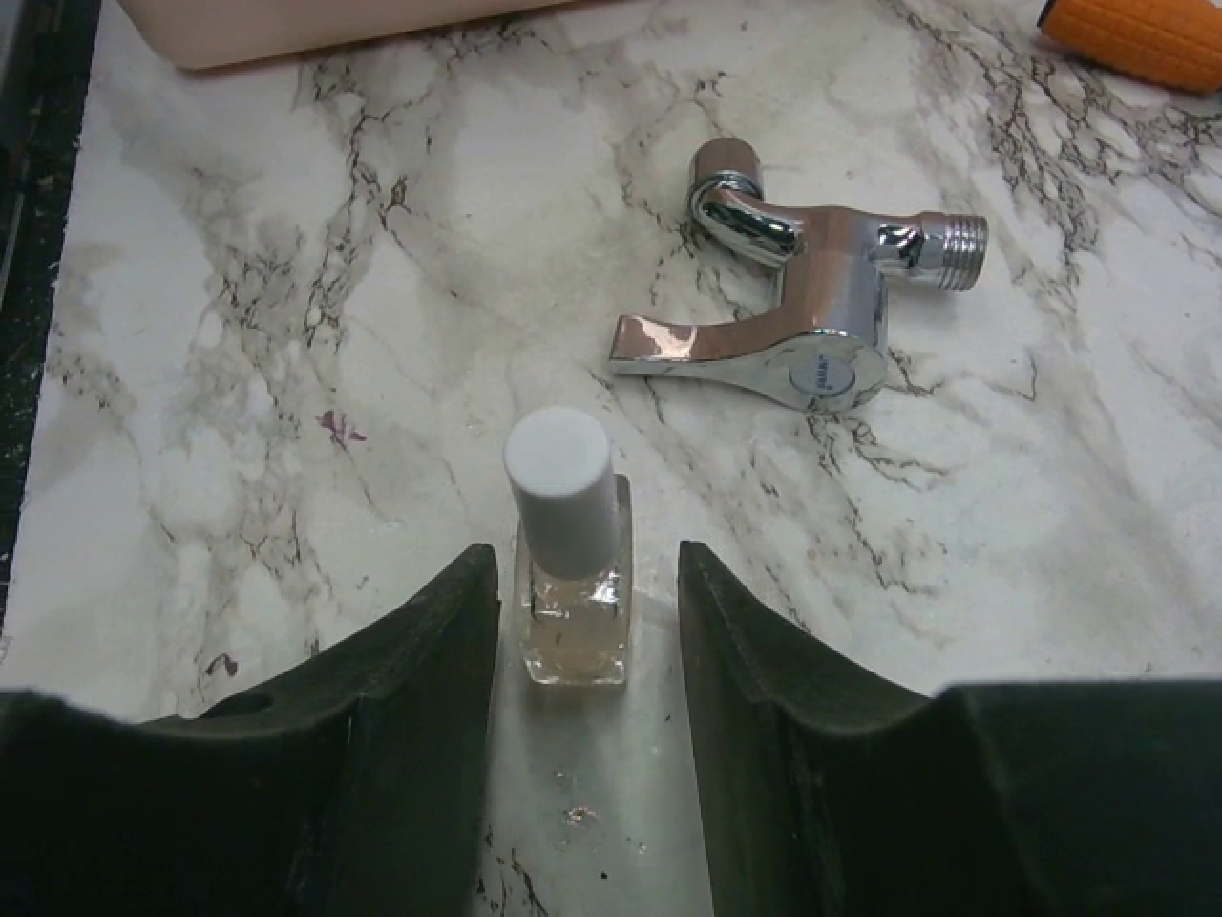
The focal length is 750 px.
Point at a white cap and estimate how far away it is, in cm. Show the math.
Pixel: (558, 449)
Opposite edges: (518, 506), (614, 479)
Size in pixels = √((614 - 518)² + (506 - 479)²) = 100 px
Real size ≈ 1.4 cm
Depth = focal length × real size / size in pixels = 750 × 1.4 / 100 = 10.5 cm
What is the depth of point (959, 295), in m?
0.210
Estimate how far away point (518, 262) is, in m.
0.218
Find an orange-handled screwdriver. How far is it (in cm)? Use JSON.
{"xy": [1165, 42], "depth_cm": 24.8}
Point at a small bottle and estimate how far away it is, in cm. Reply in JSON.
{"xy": [575, 505], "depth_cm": 10.5}
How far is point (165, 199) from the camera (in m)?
0.234
